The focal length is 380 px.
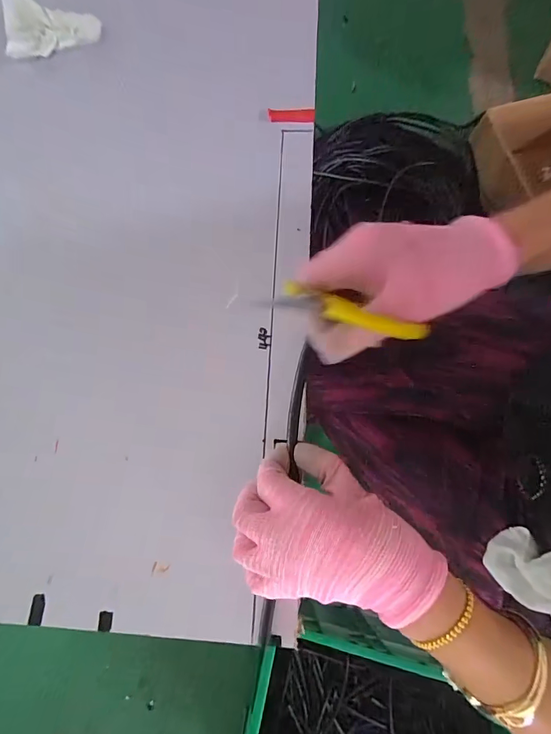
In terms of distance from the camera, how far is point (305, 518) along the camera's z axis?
0.23m

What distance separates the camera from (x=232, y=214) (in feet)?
1.57

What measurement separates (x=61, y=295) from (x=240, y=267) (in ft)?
0.83

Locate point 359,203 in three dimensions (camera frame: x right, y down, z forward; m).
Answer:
(0.231, -0.452, 1.113)

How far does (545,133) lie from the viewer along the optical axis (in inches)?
44.99

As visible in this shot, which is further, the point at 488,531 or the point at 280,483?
the point at 488,531

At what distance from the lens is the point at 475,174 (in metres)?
1.16

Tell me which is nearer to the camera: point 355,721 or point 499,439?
point 499,439

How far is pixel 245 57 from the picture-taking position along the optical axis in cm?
91.2

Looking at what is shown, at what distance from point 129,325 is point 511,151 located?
3.916 ft

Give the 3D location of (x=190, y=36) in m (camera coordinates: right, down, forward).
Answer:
(-0.186, -0.707, 0.861)

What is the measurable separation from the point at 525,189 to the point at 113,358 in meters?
1.28

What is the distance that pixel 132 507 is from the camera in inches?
20.46

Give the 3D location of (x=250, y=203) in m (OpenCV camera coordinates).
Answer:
(-0.032, -0.192, 0.464)

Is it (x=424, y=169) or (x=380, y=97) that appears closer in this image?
(x=424, y=169)

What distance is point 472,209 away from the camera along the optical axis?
48.12 inches

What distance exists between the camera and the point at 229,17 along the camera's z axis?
2.725 ft

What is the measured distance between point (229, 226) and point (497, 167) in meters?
1.05

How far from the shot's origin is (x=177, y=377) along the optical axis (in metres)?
0.58

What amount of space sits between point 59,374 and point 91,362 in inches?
1.86

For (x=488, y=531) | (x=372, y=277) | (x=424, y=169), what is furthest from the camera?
(x=424, y=169)

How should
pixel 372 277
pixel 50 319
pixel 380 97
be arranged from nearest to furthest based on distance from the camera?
pixel 372 277, pixel 50 319, pixel 380 97

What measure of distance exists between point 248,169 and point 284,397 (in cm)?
30.9
